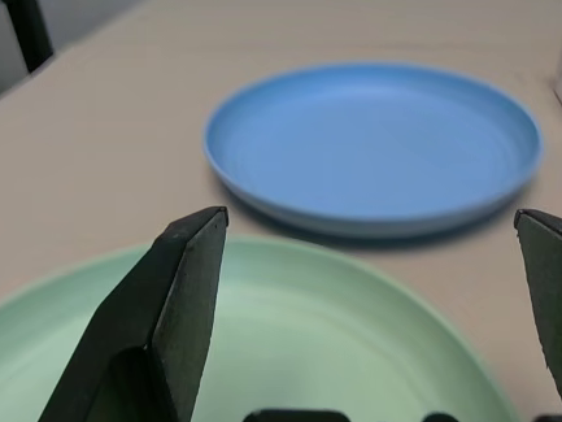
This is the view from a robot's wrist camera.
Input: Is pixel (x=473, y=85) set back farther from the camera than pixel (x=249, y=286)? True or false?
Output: True.
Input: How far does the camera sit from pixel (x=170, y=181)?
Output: 303mm.
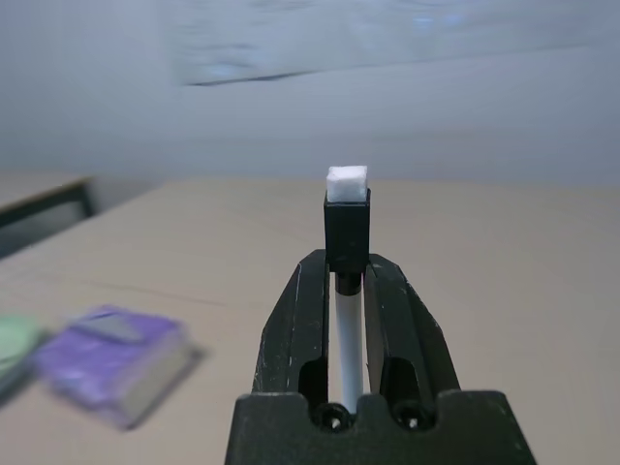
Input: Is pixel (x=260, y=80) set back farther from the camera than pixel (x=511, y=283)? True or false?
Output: True.
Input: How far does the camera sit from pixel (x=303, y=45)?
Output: 1270mm.
